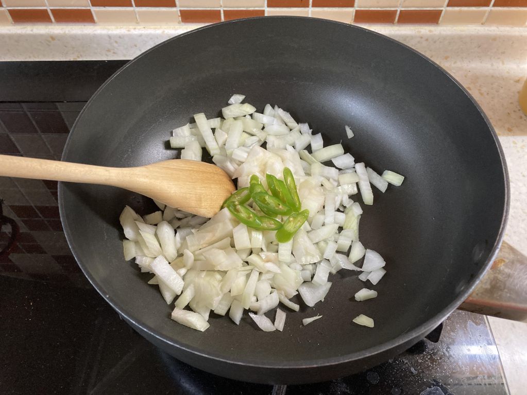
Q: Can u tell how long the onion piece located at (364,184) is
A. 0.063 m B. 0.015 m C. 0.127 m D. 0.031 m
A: D. 0.031 m
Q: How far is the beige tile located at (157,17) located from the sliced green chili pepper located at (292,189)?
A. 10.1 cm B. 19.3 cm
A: B. 19.3 cm
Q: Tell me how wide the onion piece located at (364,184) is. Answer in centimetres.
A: 0.7 cm
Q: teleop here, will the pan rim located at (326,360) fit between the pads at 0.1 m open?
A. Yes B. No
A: B. No
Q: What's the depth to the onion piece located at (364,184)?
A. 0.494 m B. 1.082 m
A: A. 0.494 m
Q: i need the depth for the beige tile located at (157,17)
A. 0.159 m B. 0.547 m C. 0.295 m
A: B. 0.547 m
